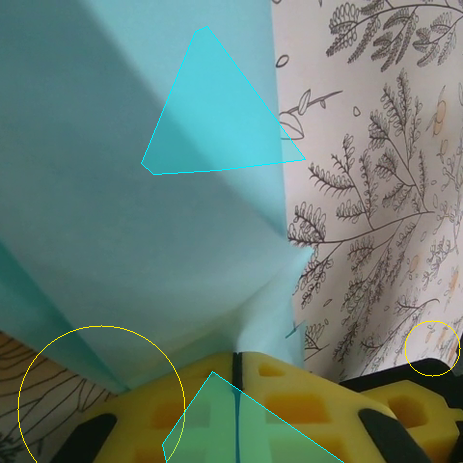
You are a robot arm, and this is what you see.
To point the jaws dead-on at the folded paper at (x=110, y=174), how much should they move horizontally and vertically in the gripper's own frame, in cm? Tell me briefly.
2.0 cm left and 5.4 cm up, roughly.
